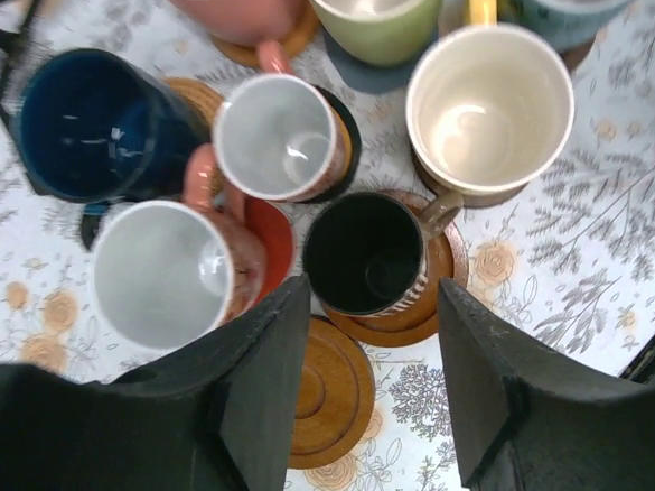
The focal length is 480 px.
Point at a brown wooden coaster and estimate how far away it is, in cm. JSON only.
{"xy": [338, 387], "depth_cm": 34.0}
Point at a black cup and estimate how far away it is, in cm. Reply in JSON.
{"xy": [367, 235], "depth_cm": 31.3}
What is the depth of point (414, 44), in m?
0.296
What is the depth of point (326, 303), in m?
0.253
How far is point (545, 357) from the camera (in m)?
0.086
